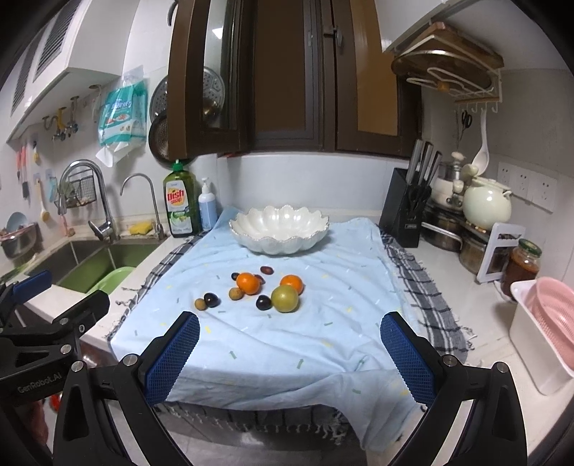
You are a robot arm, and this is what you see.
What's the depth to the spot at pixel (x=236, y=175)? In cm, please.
72.7 centimeters

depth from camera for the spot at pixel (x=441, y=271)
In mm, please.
493 millimeters

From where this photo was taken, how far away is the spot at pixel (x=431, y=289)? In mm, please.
423 millimeters

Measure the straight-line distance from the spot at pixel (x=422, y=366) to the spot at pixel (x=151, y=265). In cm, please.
63.8 centimeters

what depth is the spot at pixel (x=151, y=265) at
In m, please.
0.531 meters

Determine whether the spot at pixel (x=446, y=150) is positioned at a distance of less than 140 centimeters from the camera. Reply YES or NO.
YES

